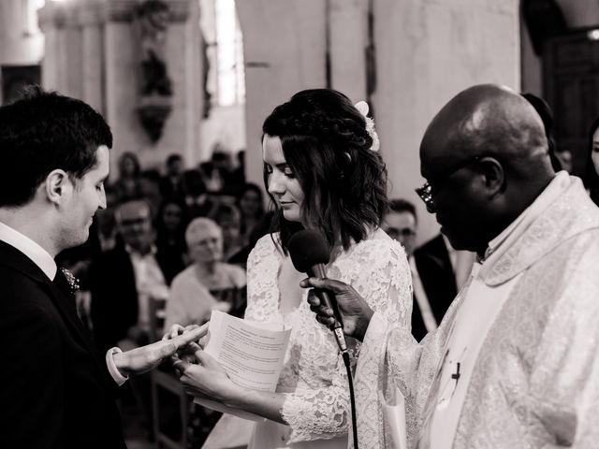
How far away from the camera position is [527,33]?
11445 mm

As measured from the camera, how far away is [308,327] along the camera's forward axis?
2.75 m

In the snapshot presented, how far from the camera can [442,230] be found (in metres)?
1.79

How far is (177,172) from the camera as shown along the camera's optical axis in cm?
1340

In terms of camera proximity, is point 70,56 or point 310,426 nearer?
point 310,426

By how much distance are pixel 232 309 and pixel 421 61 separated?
170cm

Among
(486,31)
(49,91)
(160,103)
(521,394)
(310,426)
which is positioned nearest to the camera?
(521,394)

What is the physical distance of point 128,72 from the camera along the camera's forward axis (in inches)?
593

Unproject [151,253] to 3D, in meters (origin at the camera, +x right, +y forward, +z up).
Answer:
(-1.19, 7.40, -0.23)

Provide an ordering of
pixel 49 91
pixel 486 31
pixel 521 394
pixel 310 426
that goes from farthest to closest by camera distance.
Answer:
pixel 486 31 > pixel 310 426 > pixel 49 91 > pixel 521 394

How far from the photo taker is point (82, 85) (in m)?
15.8

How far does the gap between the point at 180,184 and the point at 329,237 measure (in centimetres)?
908

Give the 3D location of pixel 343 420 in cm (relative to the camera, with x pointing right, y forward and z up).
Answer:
(13, 269, -57)

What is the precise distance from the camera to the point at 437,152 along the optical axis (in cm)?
171

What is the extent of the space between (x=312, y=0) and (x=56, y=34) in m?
11.5

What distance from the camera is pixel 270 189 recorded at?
110 inches

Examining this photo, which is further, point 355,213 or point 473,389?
point 355,213

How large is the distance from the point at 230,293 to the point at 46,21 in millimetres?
11886

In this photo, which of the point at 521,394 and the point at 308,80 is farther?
the point at 308,80

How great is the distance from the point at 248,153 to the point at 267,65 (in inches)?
38.8

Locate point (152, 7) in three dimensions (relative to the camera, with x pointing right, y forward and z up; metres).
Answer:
(-2.33, 14.58, 3.42)

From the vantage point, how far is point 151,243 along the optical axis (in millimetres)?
7453

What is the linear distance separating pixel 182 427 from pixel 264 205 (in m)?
2.26
